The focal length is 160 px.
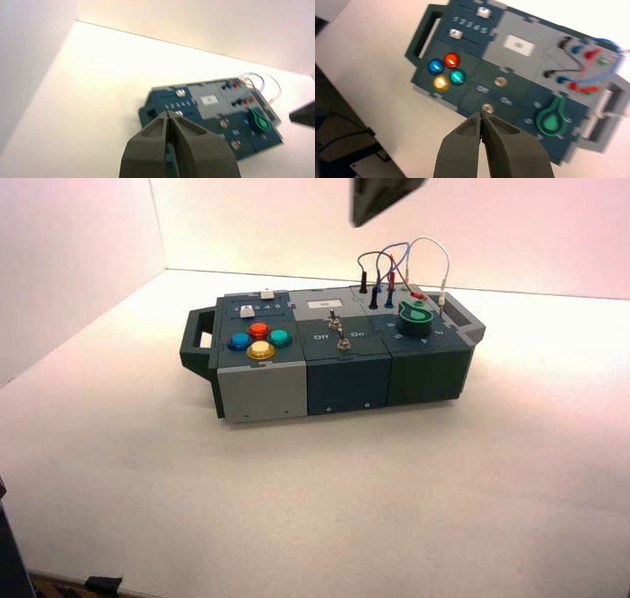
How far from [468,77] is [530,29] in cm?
14.1

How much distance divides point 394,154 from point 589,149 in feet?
1.41

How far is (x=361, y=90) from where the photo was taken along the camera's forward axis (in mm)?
435

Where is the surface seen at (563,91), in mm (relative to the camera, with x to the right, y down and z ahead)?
(157, 2, 265)

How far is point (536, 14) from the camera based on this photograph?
1.178 feet

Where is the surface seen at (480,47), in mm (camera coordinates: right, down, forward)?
(20, -79, 294)

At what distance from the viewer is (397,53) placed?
420mm

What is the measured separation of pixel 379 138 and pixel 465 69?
31.4 centimetres

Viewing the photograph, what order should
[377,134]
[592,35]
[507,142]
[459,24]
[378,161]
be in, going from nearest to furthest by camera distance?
[507,142] → [459,24] → [592,35] → [377,134] → [378,161]

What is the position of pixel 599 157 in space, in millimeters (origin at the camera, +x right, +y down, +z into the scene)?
(268, 140, 324)

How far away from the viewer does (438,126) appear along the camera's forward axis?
389mm

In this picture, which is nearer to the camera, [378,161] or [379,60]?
[379,60]

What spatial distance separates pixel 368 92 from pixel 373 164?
30.5 centimetres

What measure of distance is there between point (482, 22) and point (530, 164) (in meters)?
0.28

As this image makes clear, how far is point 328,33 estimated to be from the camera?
46.4cm

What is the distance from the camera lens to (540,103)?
0.27 m

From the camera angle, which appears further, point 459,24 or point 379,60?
point 379,60

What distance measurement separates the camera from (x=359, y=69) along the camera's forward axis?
0.44 metres

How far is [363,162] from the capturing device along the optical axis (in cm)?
55.4

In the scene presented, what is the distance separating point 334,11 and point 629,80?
2.448 feet

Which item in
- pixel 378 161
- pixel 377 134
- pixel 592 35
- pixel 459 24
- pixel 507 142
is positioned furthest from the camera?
pixel 378 161

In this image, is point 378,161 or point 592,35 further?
point 378,161

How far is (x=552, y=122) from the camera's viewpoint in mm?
247
